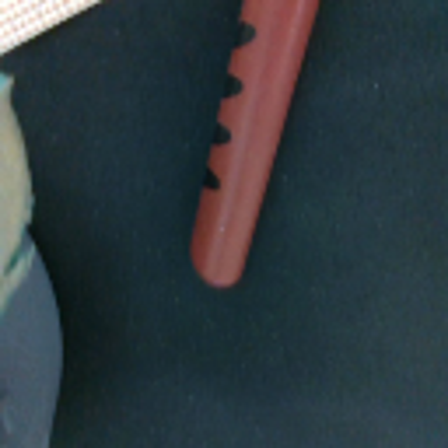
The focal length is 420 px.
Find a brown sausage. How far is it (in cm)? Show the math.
Position in the image: (267, 61)
Opposite edges: (219, 130), (273, 146)
Size in the image = sqrt((273 - 219)^2 + (146 - 130)^2) = 56 px
True size: about 1.7 cm
Distance from the camera = focal length * true size / size in the image = 420 * 1.7 / 56 = 12.8 cm
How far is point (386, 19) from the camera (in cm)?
14.1
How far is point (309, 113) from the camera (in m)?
0.15
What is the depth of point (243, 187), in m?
0.14
